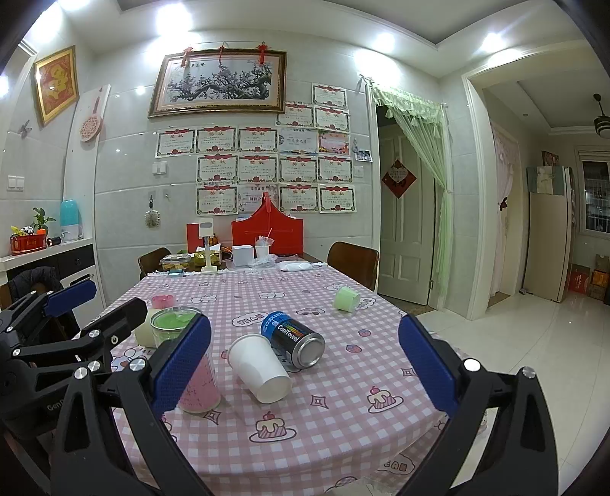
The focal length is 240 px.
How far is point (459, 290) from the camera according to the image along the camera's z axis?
1.923 m

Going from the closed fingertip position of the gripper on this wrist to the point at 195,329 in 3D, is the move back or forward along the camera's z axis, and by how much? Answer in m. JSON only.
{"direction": "back", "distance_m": 0.033}

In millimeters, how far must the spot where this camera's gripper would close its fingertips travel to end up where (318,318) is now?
430

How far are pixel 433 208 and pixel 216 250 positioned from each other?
6.616 feet

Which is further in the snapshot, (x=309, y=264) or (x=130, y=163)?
(x=130, y=163)

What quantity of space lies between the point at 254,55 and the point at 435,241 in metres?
2.321

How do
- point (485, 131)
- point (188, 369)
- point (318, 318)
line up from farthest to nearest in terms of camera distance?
point (485, 131), point (318, 318), point (188, 369)

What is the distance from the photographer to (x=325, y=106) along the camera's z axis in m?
1.502

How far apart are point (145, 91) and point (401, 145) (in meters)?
2.462

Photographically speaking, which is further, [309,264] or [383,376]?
[309,264]

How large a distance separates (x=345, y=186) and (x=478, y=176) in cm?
128.6

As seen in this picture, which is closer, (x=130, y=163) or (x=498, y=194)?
(x=130, y=163)

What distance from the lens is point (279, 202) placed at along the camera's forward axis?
1.521 metres

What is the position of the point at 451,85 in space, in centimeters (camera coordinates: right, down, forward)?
(151.2, -167.7, 161.5)

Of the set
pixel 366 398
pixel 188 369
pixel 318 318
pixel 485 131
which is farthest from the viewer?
pixel 485 131

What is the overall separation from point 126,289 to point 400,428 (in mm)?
1747

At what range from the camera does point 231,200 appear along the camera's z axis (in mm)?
1434

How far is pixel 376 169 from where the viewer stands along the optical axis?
5.519ft

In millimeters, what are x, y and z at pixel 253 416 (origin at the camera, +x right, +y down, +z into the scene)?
(-64, 211, 239)

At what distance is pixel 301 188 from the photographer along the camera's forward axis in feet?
5.075

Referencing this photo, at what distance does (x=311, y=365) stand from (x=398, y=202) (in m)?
2.378

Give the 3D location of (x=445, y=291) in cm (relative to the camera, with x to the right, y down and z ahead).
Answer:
(143.9, 43.0, 205.8)

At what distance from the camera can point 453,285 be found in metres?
2.003

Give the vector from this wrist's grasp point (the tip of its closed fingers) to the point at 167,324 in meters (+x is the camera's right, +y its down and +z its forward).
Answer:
(-0.167, 0.055, 0.115)

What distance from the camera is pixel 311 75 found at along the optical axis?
143.6 cm

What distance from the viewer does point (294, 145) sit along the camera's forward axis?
1490mm

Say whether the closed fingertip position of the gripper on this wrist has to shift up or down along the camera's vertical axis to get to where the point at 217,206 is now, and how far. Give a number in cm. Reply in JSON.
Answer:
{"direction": "up", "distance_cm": 31.0}
